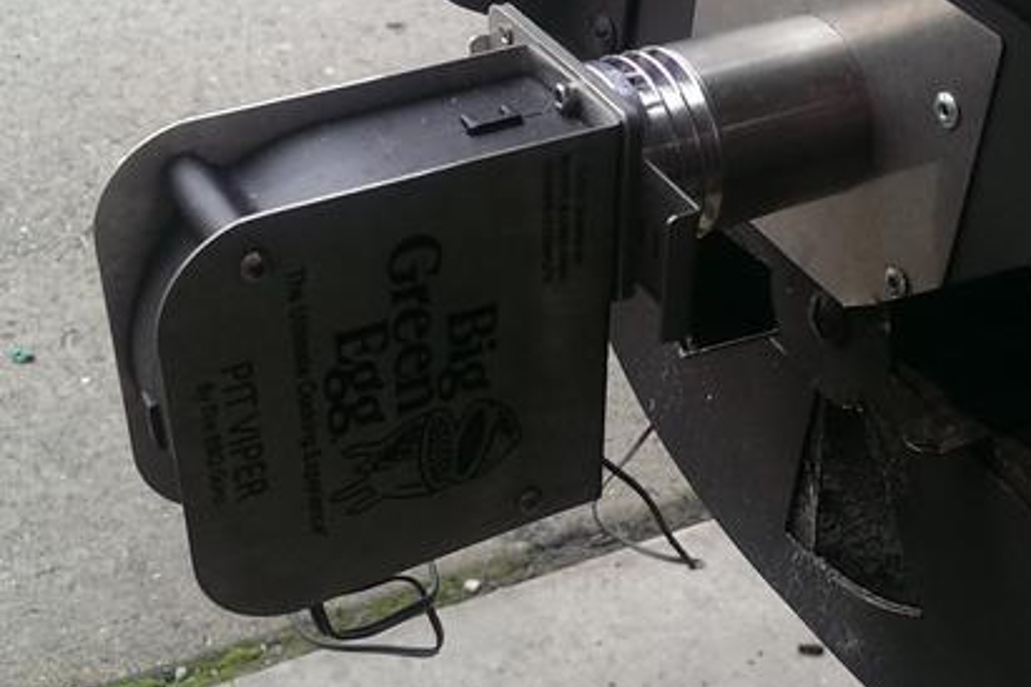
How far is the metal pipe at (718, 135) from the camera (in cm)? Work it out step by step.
Edge pixels: (641, 147), (871, 96)
True size ≈ 4.8 cm
Size in the image = √((871 - 641)² + (147 - 96)²) = 236 px
Focal length ≈ 1680 px
Depth = focal length × true size / size in the image = 1680 × 4.8 / 236 = 34.2 cm
